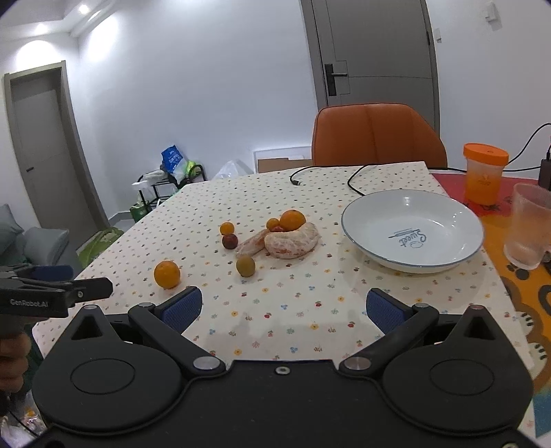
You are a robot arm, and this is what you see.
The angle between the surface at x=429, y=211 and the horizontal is 40 deg.
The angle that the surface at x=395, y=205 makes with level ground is 40 deg.
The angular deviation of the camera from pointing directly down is 62 deg.
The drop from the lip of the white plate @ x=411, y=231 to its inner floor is 33 mm.
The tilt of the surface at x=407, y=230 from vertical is 88 deg.
